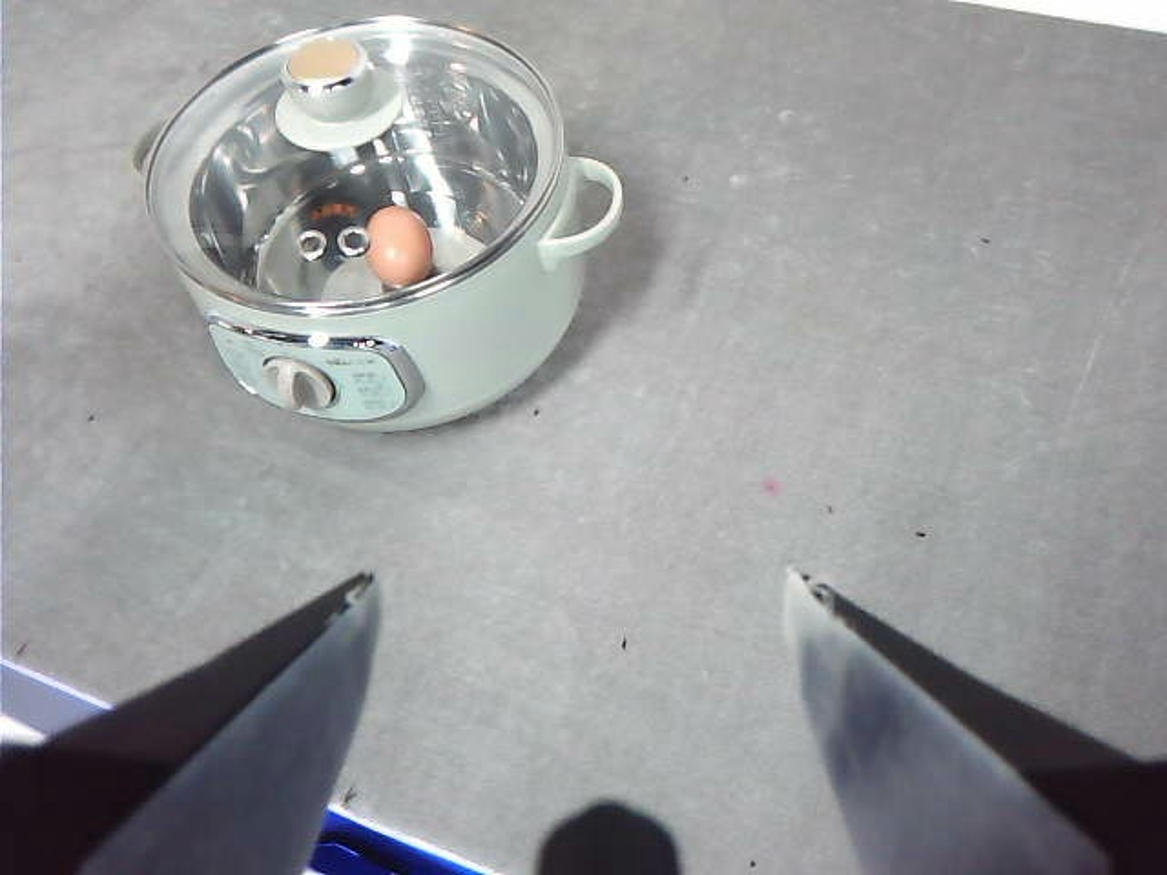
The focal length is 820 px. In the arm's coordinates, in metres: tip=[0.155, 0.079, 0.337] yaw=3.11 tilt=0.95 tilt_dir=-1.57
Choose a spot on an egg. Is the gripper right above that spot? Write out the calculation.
Egg: pixel (403, 243)
Where the gripper would land: (614, 848)
Gap right in the image ≈ -0.129 m
Gap up in the image ≈ 0.323 m
Image right, in the arm's axes = (cos(yaw), sin(yaw)) = (cos(3.11), sin(3.11)) = (-1.000, 0.032)
Image up, in the arm's axes = (-sin(yaw), cos(yaw)) = (-0.032, -1.000)
Move = gap right × image right + gap up × image up = -0.129 × (-1.000, 0.032) + 0.323 × (-0.032, -1.000) = (0.119, -0.327) m
Target = tip + move = (0.155, 0.079) + (0.119, -0.327) = (0.274, -0.248) m
Distance to move = √(0.119² + (-0.327)²) = 0.348 m
Lined up (within 0.02 m)? 0.348 ≥ 0.02, so no
